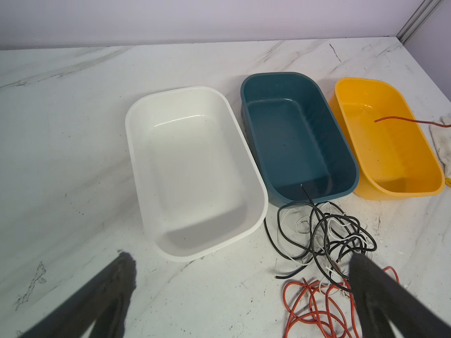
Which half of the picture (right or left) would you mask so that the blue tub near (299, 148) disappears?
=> right
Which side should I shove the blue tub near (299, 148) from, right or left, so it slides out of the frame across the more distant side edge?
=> right
